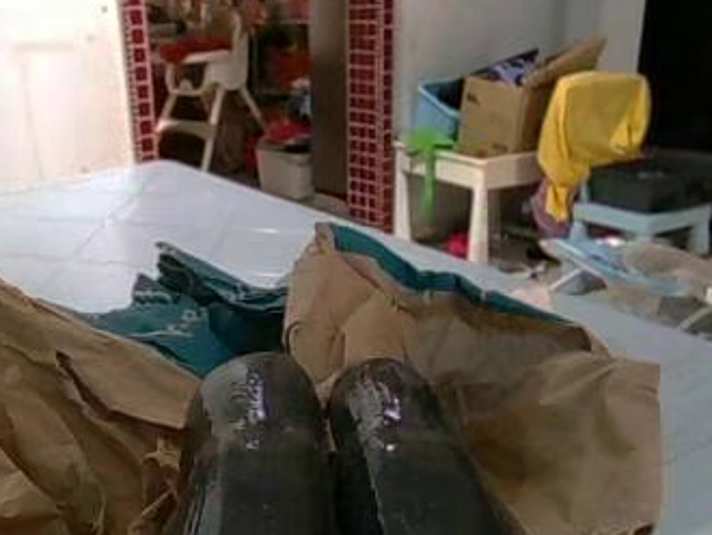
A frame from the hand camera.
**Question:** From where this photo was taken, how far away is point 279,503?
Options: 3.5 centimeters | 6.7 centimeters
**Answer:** 6.7 centimeters

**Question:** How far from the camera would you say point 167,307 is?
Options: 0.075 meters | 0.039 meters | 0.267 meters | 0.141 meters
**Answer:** 0.141 meters

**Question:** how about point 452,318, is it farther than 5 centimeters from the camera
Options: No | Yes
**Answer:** Yes

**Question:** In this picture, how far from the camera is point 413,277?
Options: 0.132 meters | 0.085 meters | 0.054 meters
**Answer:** 0.132 meters

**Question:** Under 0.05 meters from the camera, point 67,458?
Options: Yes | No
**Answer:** No

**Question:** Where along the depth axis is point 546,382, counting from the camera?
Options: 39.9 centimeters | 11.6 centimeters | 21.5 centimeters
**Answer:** 11.6 centimeters

